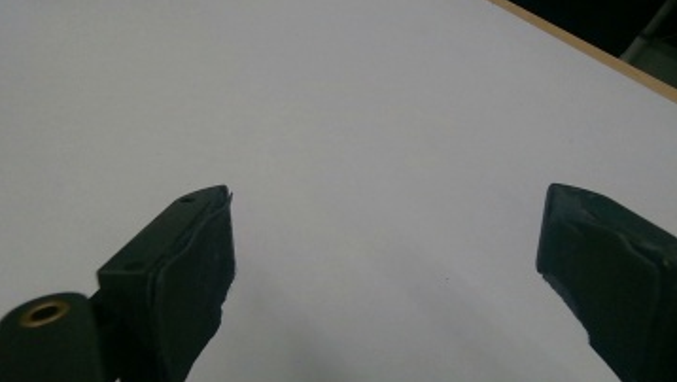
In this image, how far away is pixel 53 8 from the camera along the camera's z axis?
0.251 meters

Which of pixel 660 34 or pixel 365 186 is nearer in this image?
pixel 365 186

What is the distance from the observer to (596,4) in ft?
5.289

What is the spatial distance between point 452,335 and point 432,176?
0.086 m

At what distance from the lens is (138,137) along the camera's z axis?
193 mm

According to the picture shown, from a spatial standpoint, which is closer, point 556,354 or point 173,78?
point 556,354

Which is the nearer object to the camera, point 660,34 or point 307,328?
point 307,328

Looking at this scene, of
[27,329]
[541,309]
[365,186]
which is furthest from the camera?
[365,186]

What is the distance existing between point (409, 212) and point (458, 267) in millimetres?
34

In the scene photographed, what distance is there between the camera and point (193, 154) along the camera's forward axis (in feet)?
0.631

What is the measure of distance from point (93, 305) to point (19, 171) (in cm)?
14.0

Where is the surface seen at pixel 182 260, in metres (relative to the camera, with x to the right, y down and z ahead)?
(-0.026, 0.012, 0.071)

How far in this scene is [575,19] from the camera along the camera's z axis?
171.2cm

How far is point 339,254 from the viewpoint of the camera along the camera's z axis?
0.171m

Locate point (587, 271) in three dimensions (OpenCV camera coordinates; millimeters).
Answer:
(48, 15, 78)

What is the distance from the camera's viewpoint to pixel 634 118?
1.005ft

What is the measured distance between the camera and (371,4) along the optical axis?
0.350 meters

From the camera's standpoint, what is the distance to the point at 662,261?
2.44 inches

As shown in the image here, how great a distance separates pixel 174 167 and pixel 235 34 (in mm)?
127

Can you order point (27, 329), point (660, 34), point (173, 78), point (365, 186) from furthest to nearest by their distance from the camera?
point (660, 34), point (173, 78), point (365, 186), point (27, 329)

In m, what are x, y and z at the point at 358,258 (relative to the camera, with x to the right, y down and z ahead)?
(0.008, 0.028, 0.171)

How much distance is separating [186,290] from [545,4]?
201.9cm

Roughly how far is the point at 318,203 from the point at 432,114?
0.110 m
